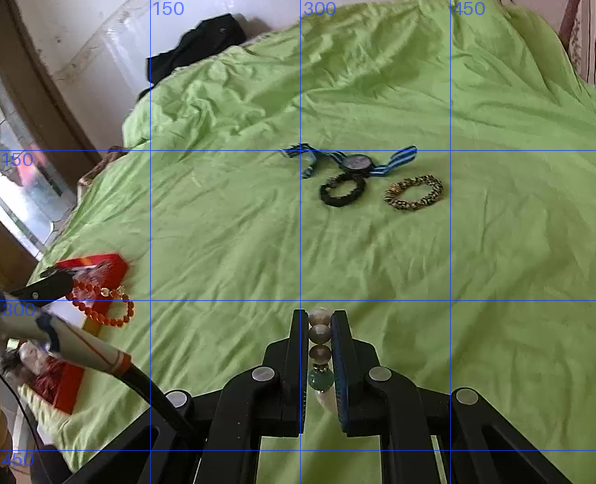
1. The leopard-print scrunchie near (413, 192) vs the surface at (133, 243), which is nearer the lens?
leopard-print scrunchie near (413, 192)
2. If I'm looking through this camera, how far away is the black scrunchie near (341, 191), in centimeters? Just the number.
33.4
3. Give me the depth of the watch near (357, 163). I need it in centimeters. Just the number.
35.2
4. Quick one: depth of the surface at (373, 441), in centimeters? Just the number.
14.6
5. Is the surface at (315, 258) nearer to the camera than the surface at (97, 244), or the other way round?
surface at (315, 258)
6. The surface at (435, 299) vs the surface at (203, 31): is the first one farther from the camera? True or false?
False.
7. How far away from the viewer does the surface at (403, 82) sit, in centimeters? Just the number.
41.8
